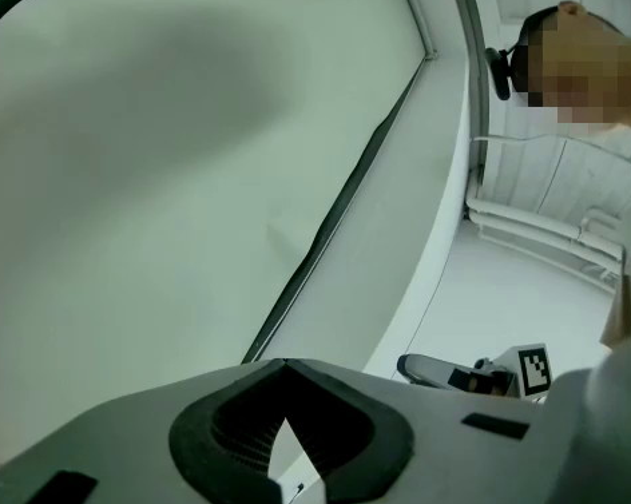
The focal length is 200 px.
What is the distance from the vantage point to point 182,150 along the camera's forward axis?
244 millimetres

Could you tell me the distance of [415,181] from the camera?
1.695 feet

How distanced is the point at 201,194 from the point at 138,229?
0.368 ft

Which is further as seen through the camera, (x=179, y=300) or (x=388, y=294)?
(x=388, y=294)

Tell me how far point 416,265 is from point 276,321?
0.35 meters

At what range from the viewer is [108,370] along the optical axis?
8.40 inches

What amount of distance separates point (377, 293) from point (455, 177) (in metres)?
0.47

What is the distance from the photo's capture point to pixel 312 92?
1.276 feet

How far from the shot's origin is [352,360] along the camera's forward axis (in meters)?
0.38

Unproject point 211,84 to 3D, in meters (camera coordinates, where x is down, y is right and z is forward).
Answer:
(-0.266, -0.151, 0.240)

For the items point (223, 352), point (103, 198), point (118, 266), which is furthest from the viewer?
point (223, 352)

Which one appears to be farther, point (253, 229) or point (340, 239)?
point (340, 239)

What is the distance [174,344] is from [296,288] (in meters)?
0.31

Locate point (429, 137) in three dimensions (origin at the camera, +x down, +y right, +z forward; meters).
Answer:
(-0.355, 0.362, 0.559)

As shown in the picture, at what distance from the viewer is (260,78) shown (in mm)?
293

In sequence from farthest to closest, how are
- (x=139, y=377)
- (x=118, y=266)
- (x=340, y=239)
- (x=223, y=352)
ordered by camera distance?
1. (x=340, y=239)
2. (x=223, y=352)
3. (x=139, y=377)
4. (x=118, y=266)

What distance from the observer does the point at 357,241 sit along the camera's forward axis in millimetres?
514

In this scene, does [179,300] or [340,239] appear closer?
[179,300]

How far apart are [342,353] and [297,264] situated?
244mm

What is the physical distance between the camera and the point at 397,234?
1.550 ft

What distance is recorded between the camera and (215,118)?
265mm

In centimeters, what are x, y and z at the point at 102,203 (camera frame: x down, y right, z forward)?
(-7.0, -27.9, 17.9)

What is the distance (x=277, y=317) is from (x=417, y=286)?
1.154 feet
